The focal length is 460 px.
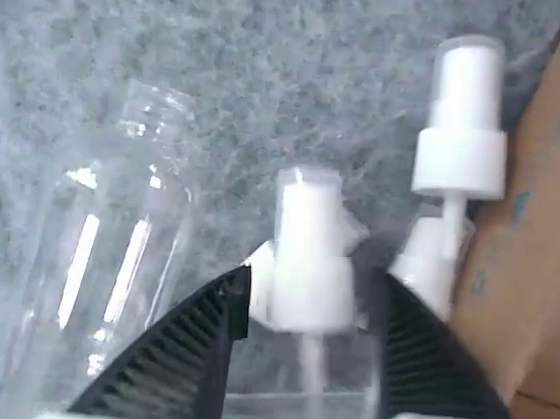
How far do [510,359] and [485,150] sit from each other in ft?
0.190

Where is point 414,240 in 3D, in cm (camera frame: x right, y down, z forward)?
(3.8, 0.9, 12.9)

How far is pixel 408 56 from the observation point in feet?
0.454

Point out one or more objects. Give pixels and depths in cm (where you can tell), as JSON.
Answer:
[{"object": "grey carpet", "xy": [271, 57], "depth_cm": 14.1}, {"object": "uncapped clear bottle", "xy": [120, 259]}]

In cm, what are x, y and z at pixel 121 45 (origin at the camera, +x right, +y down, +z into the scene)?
(-4.9, -5.1, 14.4)

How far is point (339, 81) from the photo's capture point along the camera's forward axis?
0.141m

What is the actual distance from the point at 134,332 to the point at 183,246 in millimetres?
37

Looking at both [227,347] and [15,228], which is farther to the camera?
[15,228]

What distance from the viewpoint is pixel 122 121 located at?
14.9 centimetres

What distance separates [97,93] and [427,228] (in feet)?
0.360

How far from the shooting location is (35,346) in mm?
167

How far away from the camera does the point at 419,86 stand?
14.0cm

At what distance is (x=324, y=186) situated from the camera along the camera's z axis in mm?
114

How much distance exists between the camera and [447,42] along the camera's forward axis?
0.135 metres

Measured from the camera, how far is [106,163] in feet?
0.486

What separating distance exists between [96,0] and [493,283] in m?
0.140

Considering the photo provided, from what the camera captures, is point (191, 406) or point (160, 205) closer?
point (191, 406)
